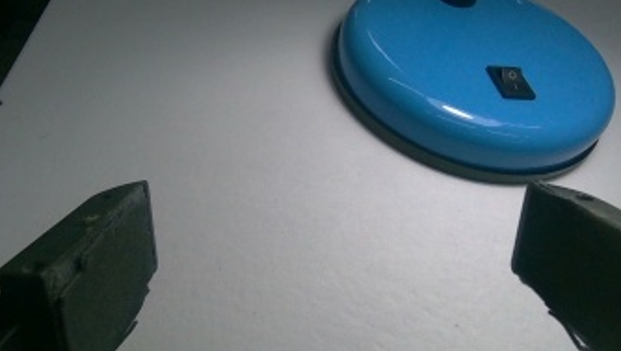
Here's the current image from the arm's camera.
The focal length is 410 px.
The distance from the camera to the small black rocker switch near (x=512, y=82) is 18.9 centimetres.
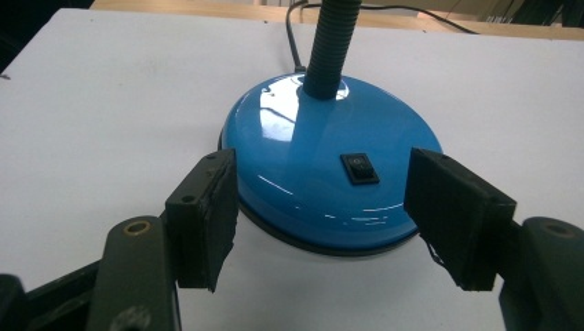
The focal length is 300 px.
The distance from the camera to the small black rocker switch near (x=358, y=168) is 16.2 centimetres.
